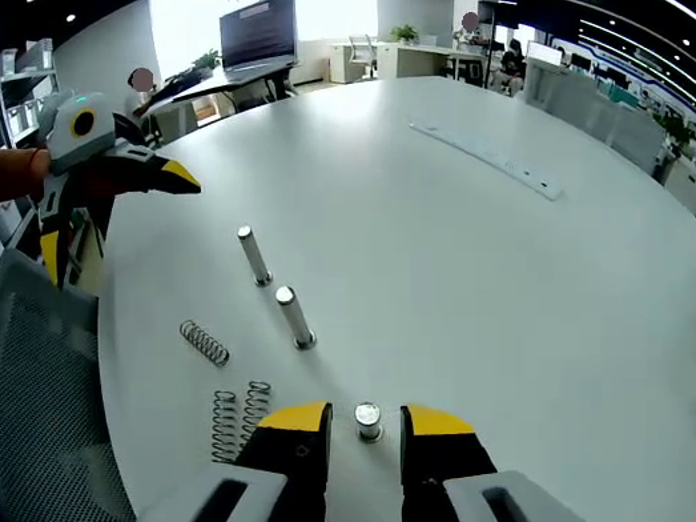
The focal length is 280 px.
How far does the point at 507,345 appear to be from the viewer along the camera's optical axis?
0.187 m

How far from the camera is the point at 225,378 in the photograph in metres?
0.184

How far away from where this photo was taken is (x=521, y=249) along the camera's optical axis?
255mm

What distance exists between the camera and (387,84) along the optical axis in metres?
0.791

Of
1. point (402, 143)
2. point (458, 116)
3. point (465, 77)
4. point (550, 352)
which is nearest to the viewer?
point (550, 352)

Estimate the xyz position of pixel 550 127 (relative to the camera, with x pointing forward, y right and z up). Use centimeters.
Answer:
(56.5, 54.8, 37.6)

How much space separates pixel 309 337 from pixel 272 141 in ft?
1.334

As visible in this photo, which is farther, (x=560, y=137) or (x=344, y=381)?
(x=560, y=137)

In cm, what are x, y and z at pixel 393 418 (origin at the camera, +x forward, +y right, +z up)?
(16.0, 2.9, -10.1)

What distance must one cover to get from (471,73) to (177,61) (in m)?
4.109

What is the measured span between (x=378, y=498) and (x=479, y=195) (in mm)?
336

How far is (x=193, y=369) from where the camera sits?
188 mm

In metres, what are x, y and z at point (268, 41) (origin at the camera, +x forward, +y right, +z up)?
(0.678, -0.262, 0.703)

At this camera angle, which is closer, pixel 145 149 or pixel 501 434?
pixel 501 434

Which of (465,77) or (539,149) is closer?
(539,149)

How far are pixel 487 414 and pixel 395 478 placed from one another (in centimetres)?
7.5

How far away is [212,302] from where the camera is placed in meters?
0.234

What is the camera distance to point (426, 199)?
1.046 feet

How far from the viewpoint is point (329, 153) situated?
16.39 inches

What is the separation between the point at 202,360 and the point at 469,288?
230mm

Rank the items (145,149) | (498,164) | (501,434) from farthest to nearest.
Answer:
(498,164), (145,149), (501,434)

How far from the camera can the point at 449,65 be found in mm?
3228

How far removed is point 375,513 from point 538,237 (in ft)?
1.005
